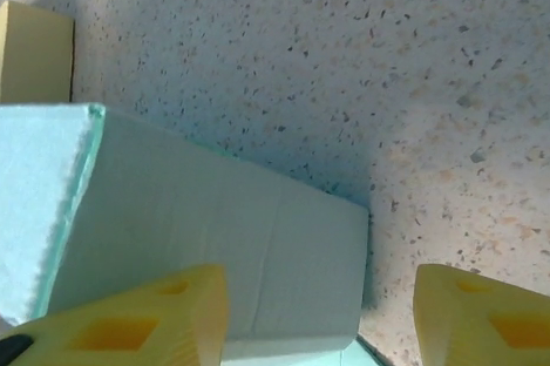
### In the wrist camera image, does the gripper need to move up or down to point straight at the paper box at (69, 205)? Tell me briefly.
That's a move up.

### Give the lateral move that would center the gripper on the paper box at (69, 205). Tell me briefly.
About 4.2 cm left.

